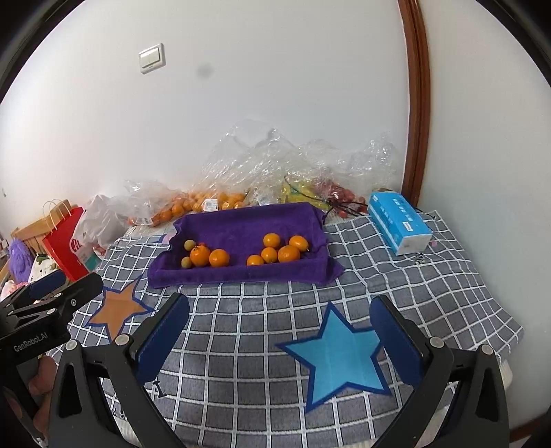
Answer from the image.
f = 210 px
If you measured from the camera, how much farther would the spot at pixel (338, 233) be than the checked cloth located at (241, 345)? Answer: 19.2 centimeters
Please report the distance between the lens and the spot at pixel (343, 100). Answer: 50.5 centimeters
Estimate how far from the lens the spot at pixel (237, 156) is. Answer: 54.8 centimeters
